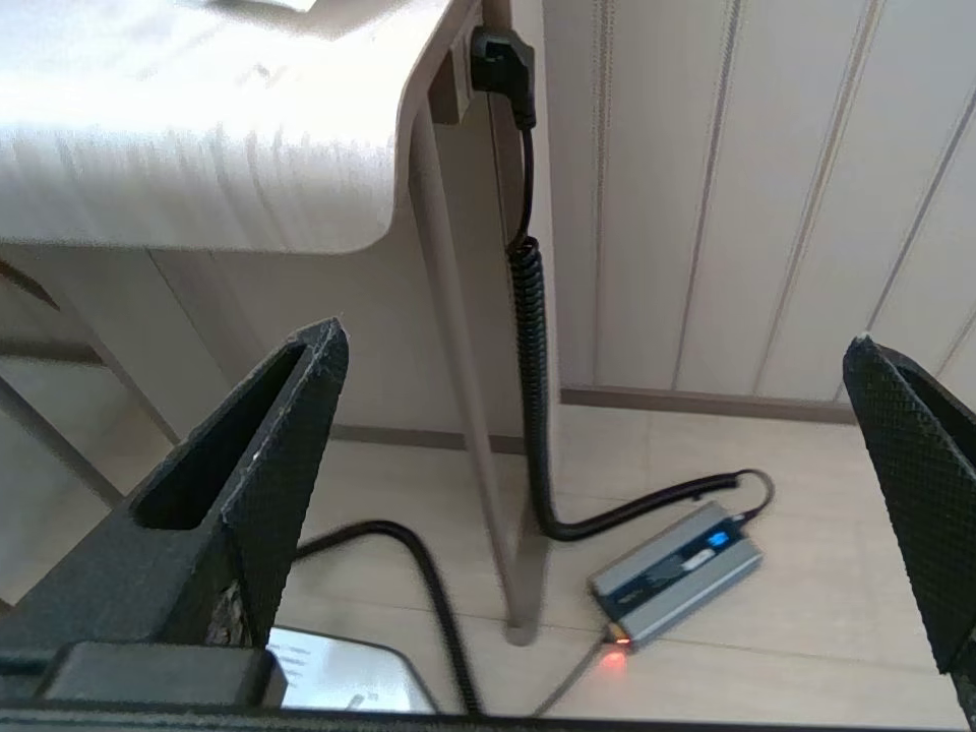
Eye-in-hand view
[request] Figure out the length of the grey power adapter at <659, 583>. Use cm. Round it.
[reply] 22 cm
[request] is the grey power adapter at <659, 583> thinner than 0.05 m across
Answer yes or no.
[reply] no
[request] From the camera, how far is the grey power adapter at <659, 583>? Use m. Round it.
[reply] 0.87 m
